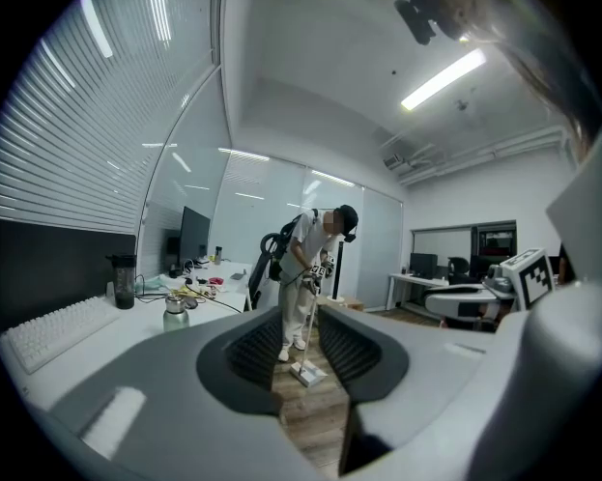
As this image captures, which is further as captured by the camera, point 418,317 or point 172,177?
point 418,317

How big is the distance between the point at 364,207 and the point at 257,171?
2005 mm

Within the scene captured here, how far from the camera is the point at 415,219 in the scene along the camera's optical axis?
9.760 ft

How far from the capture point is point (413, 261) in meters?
2.648

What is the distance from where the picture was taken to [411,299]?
2800mm

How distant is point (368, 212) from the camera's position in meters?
2.638

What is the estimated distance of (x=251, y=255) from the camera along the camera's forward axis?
1.931 m

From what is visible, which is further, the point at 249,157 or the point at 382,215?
the point at 382,215

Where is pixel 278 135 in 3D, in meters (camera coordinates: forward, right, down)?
(2.037, -0.365, -1.704)

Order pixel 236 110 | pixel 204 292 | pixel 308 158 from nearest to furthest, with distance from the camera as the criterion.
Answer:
pixel 204 292 < pixel 236 110 < pixel 308 158

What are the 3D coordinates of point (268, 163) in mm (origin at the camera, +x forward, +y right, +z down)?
(2020, -500, -1165)

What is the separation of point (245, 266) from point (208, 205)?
0.852m

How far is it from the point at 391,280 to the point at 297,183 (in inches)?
105.50

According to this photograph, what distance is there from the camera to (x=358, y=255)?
2.515 meters

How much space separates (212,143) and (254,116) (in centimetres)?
129.5

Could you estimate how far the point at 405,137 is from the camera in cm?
240.9

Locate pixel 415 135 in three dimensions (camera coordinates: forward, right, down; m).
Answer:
(2.212, 2.488, -2.255)

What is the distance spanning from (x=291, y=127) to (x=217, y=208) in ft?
5.976

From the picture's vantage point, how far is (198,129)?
83.1cm

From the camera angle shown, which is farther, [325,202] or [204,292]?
[325,202]

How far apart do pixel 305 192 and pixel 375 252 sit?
5.786 ft

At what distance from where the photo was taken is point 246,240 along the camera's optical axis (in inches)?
75.34

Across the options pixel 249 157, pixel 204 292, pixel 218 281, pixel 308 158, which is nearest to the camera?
pixel 204 292
